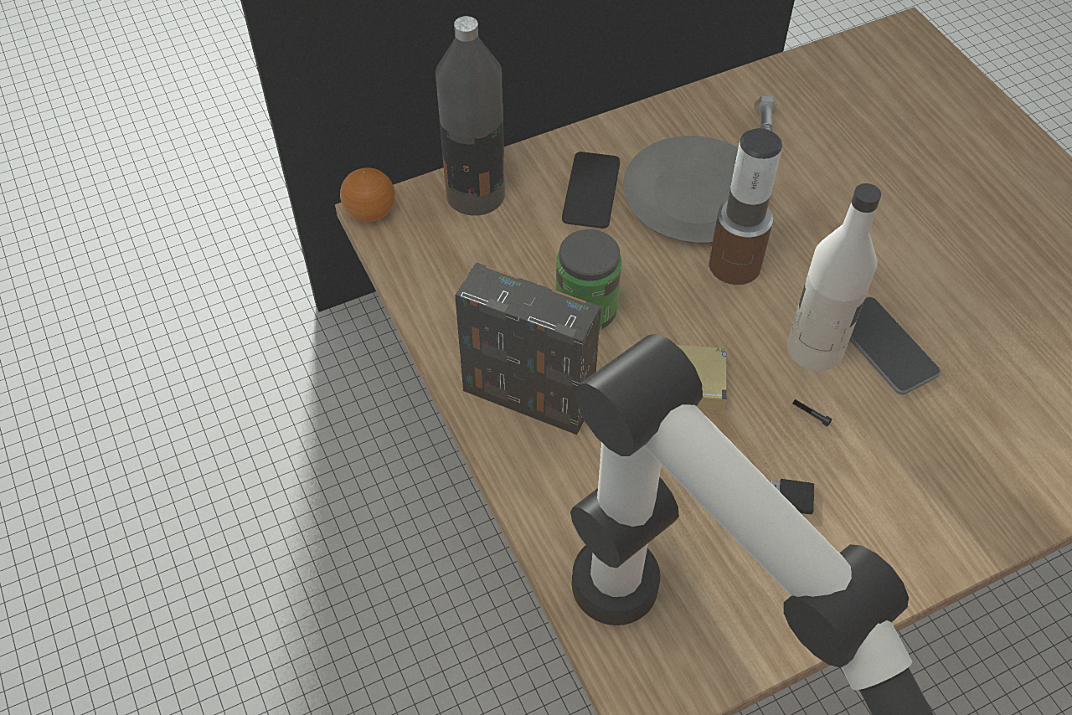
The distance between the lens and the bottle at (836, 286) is 4.6 feet.
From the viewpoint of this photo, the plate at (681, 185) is 5.7 feet away.
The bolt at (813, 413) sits 4.9 feet from the camera.
